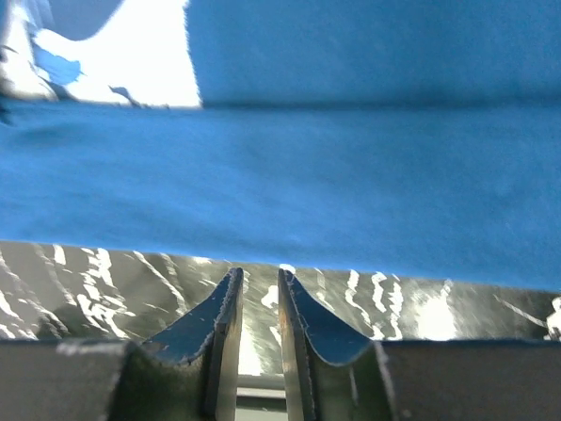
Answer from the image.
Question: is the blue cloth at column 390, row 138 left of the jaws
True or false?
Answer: false

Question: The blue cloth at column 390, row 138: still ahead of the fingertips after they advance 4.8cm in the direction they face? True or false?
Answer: true

